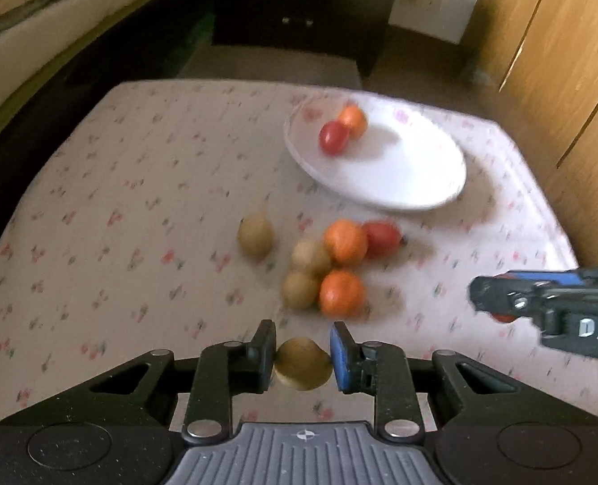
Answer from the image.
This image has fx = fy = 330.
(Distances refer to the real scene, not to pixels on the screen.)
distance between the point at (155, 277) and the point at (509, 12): 137cm
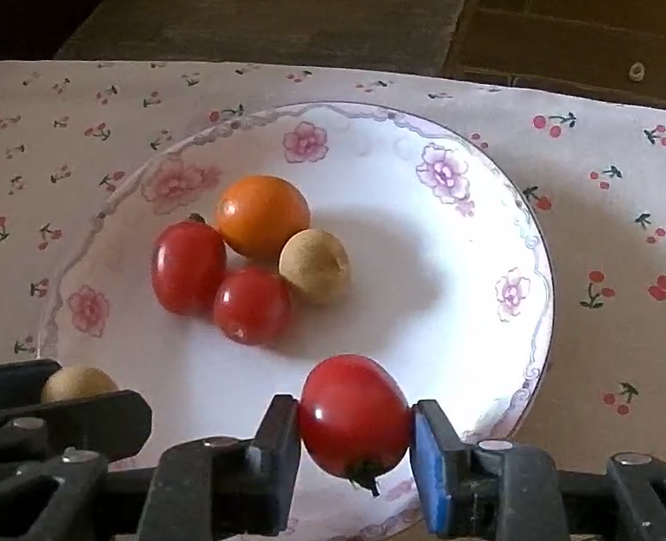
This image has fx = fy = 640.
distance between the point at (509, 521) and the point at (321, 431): 7cm
